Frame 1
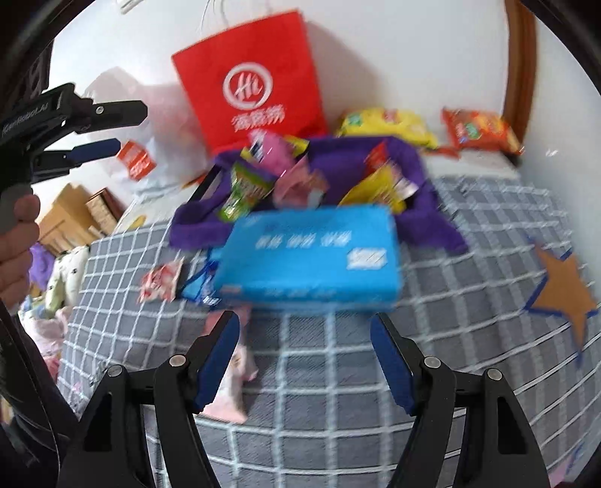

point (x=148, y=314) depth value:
246mm
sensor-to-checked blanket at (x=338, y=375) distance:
173mm
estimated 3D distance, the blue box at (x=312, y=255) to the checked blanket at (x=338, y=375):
102mm
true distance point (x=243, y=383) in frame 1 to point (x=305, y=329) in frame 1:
77mm
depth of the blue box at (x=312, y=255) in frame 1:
181mm
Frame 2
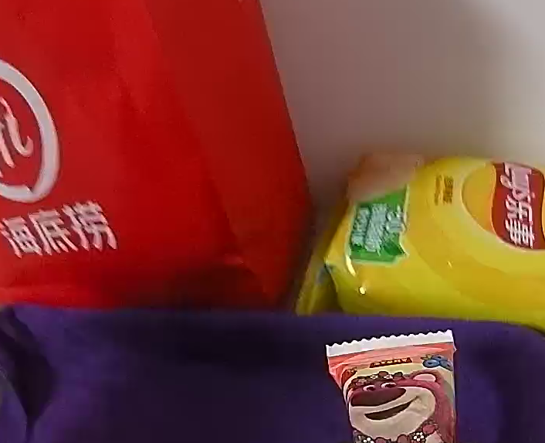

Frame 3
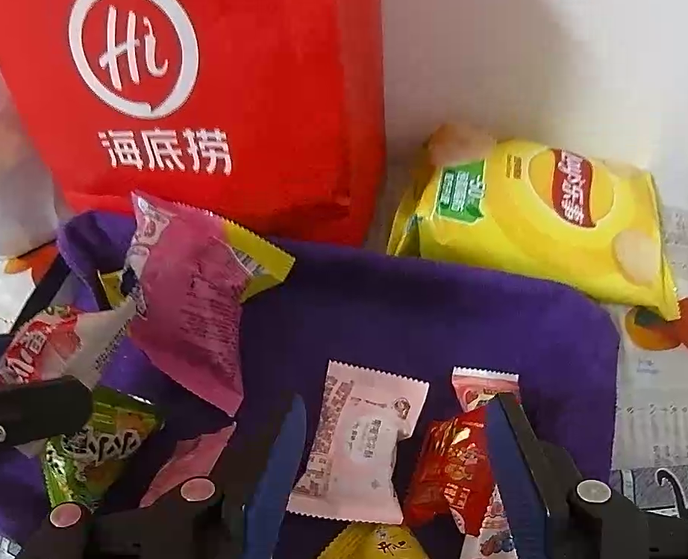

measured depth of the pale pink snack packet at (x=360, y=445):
198mm
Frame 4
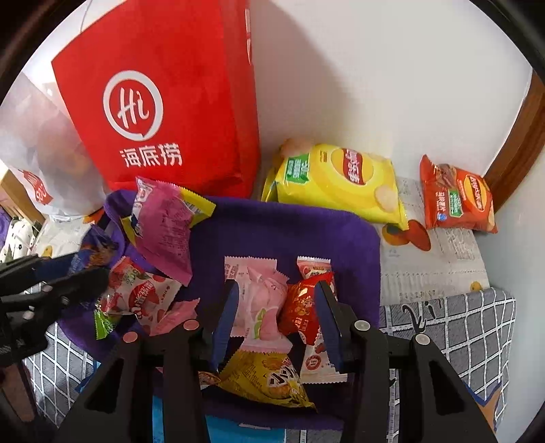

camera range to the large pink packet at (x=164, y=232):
182mm
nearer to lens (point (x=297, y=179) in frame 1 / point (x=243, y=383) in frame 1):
point (x=243, y=383) in frame 1
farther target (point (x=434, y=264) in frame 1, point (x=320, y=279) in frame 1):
point (x=434, y=264) in frame 1
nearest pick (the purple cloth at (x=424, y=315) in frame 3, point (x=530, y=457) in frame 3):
point (x=530, y=457) in frame 3
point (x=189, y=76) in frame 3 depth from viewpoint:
199mm
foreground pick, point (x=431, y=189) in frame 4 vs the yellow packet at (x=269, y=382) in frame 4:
the yellow packet at (x=269, y=382) in frame 4
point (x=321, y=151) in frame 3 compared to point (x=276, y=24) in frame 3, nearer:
point (x=276, y=24) in frame 3
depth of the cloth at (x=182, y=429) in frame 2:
220mm
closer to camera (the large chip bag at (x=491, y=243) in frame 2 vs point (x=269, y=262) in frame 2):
the large chip bag at (x=491, y=243) in frame 2
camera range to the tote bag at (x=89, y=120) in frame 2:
188mm
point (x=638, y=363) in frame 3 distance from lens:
230mm
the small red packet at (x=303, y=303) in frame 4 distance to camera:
145mm
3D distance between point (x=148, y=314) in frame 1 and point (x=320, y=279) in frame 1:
238mm
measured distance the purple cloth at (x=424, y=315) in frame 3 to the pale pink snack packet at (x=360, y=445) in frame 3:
84mm
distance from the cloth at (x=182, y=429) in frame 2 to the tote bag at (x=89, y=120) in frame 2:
150mm
